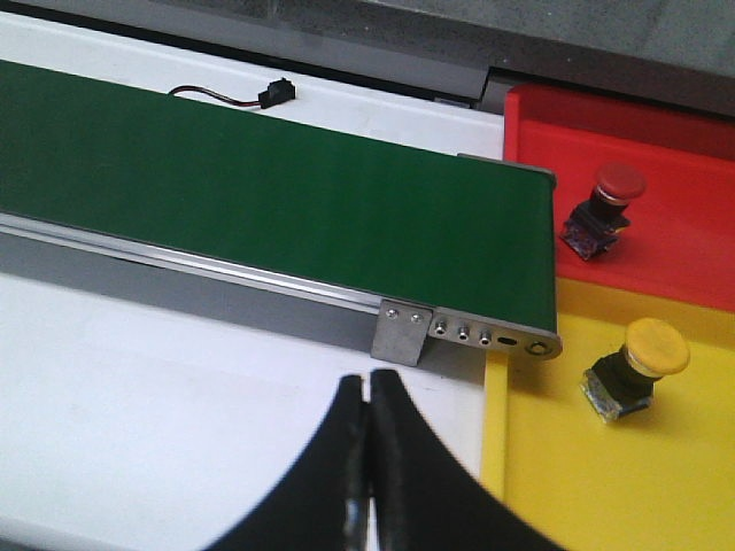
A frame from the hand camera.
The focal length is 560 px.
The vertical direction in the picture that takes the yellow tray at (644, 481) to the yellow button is up.
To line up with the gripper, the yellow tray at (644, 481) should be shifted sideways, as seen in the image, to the left.
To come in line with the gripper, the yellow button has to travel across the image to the left.
